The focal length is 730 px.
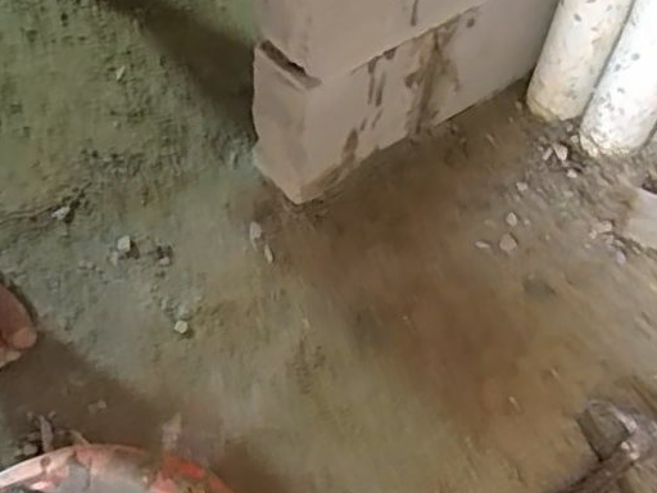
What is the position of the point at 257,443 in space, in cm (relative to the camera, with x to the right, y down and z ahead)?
(-7.2, 19.9, 75.7)

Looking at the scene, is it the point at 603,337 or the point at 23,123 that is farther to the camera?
the point at 23,123

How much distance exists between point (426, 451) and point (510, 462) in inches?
3.37

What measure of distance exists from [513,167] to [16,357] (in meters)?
0.667

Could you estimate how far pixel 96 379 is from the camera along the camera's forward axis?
0.784m

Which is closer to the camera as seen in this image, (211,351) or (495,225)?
(211,351)

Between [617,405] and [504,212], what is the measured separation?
10.98 inches

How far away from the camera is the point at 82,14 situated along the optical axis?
111.4 cm

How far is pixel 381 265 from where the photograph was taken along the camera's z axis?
2.888 feet

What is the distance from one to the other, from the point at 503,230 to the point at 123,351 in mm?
484

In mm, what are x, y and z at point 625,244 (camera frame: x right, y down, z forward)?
(377, -4, 921)

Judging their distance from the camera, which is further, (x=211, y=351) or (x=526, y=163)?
(x=526, y=163)

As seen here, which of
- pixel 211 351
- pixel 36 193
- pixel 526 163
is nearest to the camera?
pixel 211 351

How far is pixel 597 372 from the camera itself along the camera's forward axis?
82.3cm

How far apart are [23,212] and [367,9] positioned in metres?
0.489

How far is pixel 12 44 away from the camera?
1.066 metres

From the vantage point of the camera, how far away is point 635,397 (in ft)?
2.650

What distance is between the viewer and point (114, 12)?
1121mm

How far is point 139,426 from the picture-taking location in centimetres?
75.7

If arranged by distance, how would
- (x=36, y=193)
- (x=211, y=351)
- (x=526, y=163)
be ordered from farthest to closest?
(x=526, y=163) > (x=36, y=193) > (x=211, y=351)

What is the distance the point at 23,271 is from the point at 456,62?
59.4cm

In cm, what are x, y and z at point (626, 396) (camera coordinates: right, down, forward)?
(32.7, 16.2, 80.8)

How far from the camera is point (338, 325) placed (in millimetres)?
838
